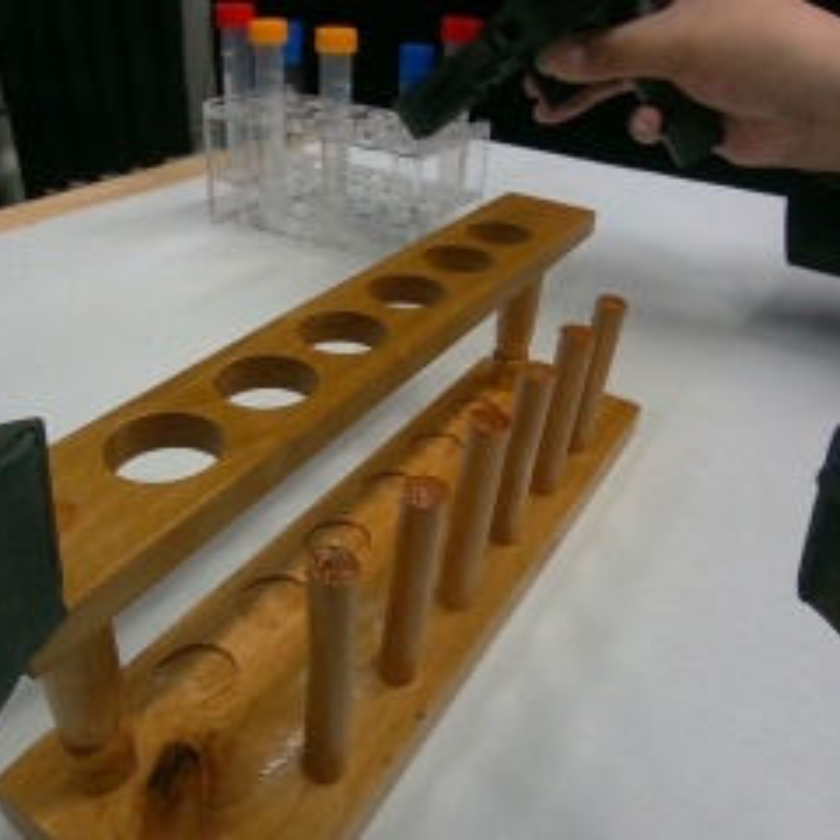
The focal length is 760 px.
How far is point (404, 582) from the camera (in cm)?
16.1
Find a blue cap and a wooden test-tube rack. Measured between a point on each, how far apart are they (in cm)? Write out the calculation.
Blue cap: at (414, 57), depth ≈ 39.6 cm
Wooden test-tube rack: at (169, 761), depth ≈ 16.2 cm
Difference across the image ≈ 27.2 cm
Depth difference = 39.6 - 16.2 = 23.4 cm
Straight-line distance = √(difference across the image² + depth difference²) = √(27.2² + 23.4²) = 35.9 cm
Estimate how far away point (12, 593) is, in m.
0.076
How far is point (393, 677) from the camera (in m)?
0.178
